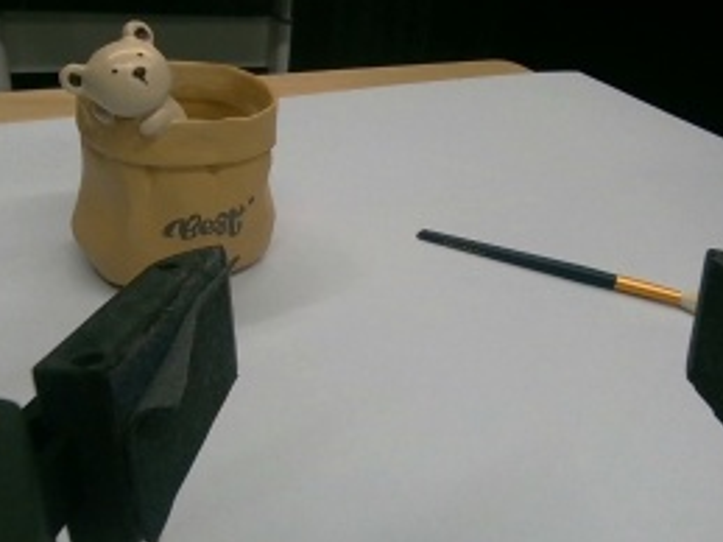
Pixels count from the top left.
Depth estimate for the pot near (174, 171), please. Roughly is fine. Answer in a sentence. I'd say 24 cm.
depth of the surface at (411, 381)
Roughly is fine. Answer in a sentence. I'd say 24 cm.
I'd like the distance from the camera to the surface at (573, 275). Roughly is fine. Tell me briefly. Maybe 32 cm.
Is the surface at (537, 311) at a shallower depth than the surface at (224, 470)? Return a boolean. False
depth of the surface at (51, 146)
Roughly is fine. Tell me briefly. Roughly 35 cm from the viewpoint.
